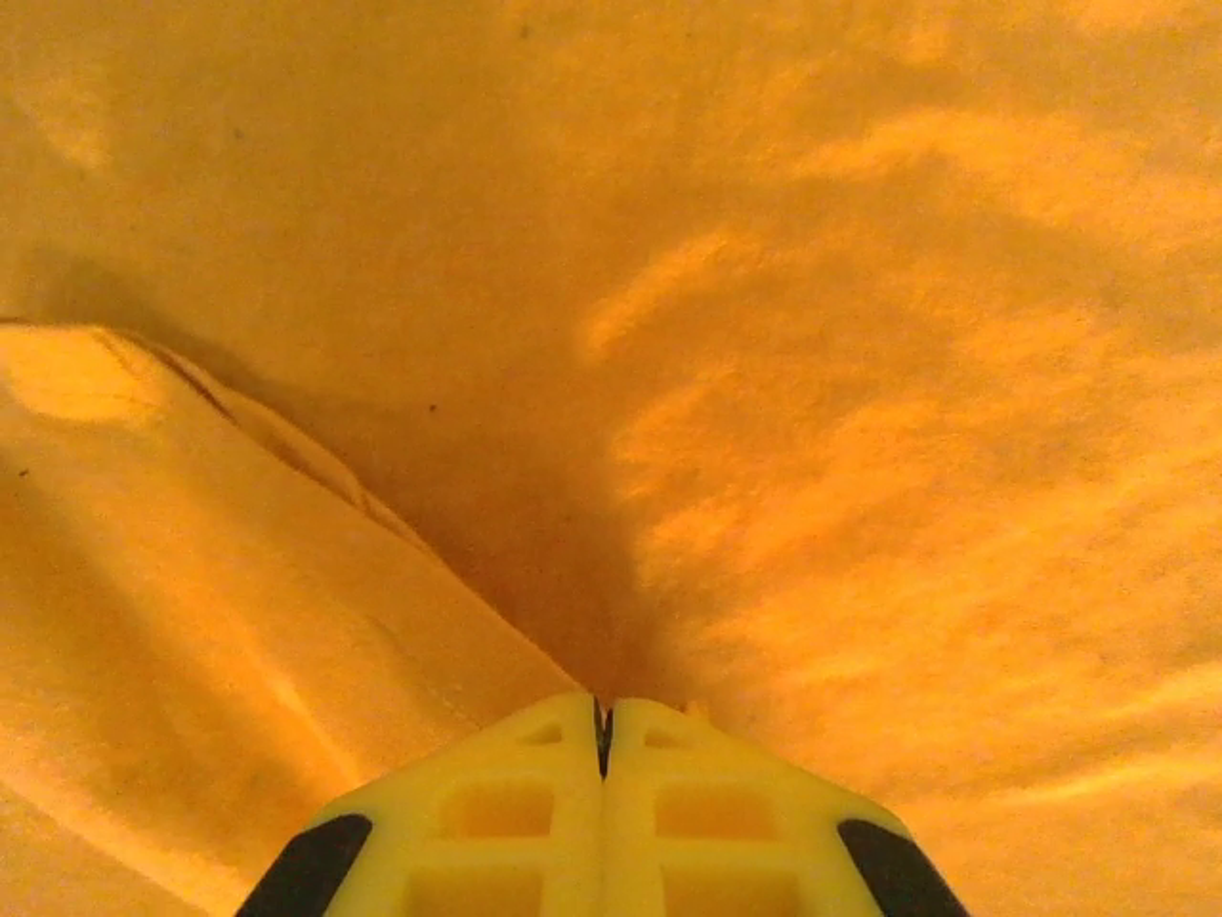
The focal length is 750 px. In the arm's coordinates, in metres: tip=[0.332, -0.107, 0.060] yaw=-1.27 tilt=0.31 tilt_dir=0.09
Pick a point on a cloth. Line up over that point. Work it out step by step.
Cloth: pixel (770, 339)
Going straight down, the gripper lands at: (588, 614)
Gap right in the image ≈ 0.032 m
Gap up in the image ≈ 0.050 m
Image right, in the arm's axes = (cos(yaw), sin(yaw)) = (cos(-1.27), sin(-1.27)) = (0.296, -0.955)
Image up, in the arm's axes = (-sin(yaw), cos(yaw)) = (0.955, 0.296)
Move = gap right × image right + gap up × image up = 0.032 × (0.296, -0.955) + 0.050 × (0.955, 0.296) = (0.057, -0.016) m
New position = tip + move = (0.332, -0.107) + (0.057, -0.016) = (0.389, -0.123) m
Length of the move = √(0.057² + (-0.016)²) = 0.059 m
Lined up before moving (within 0.02 m)? 0.059 ≥ 0.02, so no
